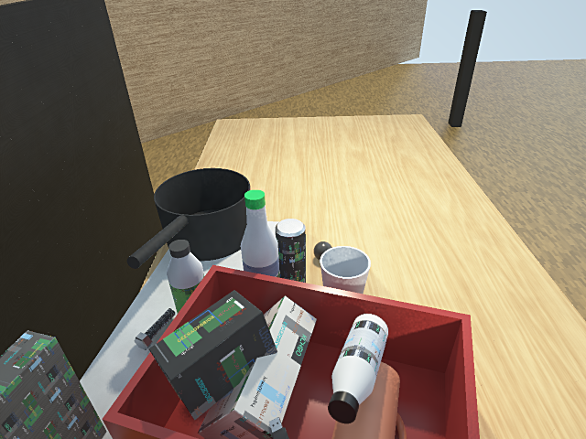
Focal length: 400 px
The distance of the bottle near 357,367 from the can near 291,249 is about 28.1 cm.
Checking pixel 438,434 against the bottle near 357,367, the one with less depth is the bottle near 357,367.
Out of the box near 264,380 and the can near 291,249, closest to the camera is the box.
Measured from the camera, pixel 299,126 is 143.7 cm away.
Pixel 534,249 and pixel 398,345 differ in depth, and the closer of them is pixel 398,345.
